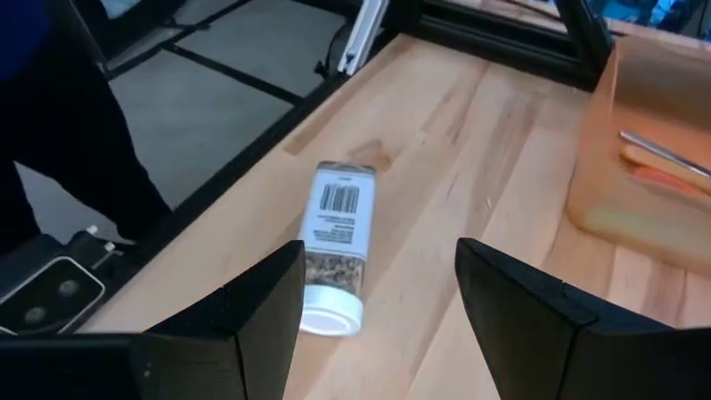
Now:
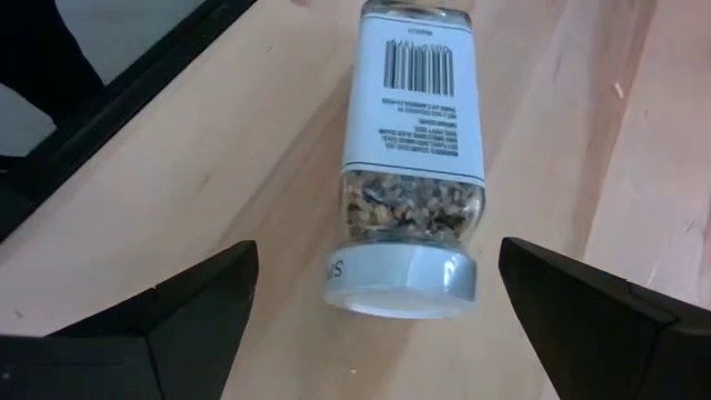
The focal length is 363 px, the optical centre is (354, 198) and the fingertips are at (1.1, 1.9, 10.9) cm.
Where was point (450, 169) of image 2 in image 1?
[347, 250]
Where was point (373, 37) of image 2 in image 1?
[319, 182]
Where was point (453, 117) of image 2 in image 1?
[353, 224]
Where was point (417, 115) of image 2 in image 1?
[334, 223]
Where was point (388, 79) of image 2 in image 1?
[322, 204]
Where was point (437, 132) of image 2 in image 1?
[342, 232]
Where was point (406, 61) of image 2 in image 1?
[333, 195]
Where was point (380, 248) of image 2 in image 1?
[310, 287]
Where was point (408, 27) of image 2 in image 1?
[338, 176]
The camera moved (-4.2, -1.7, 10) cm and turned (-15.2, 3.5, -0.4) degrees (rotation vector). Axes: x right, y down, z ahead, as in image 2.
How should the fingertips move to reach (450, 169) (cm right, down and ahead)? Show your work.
In image 1: (347, 250)
Lens distortion: small
Corrected for the turn = (347, 250) rotated by (15.2, -3.5, 0.4) degrees = (325, 153)
Shift in x = 325 - 450 = -125 px
Pixels from centre = 325 - 354 = -29 px
Depth = (focal length * move right - pixels from centre * move ahead) / shift = (363 * (-4.2) - (-29) * 10) / (-125) = (-1524.6 - (-290)) / (-125) = -1234.6 / (-125) = 9.9 cm
Right of the camera = (x - centre x) * depth / focal length = (450 - 354) * 9.9 / 363 = 2.6 cm
Down from the camera = (y - centre y) * depth / focal length = (169 - 198) * 9.9 / 363 = -0.8 cm
Offset = (right, down, depth) - fingertips = (2.6, -0.8, 9.9) - (1.1, 1.9, 10.9) = (1.5, -2.7, -1.0) cm
Is that point where the fingertips would close? no
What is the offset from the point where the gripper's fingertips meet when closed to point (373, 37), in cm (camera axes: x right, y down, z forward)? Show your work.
In image 1: (319, 182)
Lens distortion: small
Corrected for the turn = (319, 182) rotated by (15.2, -3.5, 0.4) degrees = (295, 81)
Shift in x = 295 - 373 = -78 px
Pixels from centre = 295 - 354 = -59 px
Depth = (focal length * move right - pixels from centre * move ahead) / shift = (363 * (-4.2) - (-59) * 10) / (-78) = (-1524.6 - (-590)) / (-78) = -934.6 / (-78) = 12.0 cm
Right of the camera = (x - centre x) * depth / focal length = (373 - 354) * 12.0 / 363 = 0.6 cm
Down from the camera = (y - centre y) * depth / focal length = (37 - 198) * 12.0 / 363 = -5.3 cm
Offset = (right, down, depth) - fingertips = (0.6, -5.3, 12.0) - (1.1, 1.9, 10.9) = (-0.5, -7.2, 1.1) cm
Is that point where the fingertips would close? no
